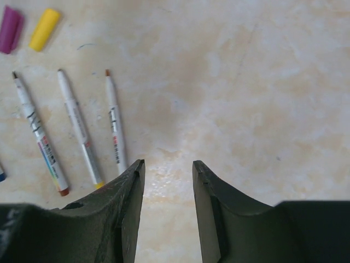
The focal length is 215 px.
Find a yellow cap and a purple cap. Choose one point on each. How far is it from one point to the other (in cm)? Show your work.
Yellow cap: pixel (45, 27), depth ~ 19.7 cm
Purple cap: pixel (11, 28), depth ~ 19.6 cm
Offset across the image ~ 3.0 cm
Depth offset = 19.7 - 19.6 = 0.1 cm
Straight-line distance = sqrt(offset across the image**2 + depth offset**2) = sqrt(3.0**2 + 0.1**2) = 3.0 cm
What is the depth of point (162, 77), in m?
0.225
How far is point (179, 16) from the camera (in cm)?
21.5
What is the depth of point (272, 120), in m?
0.247
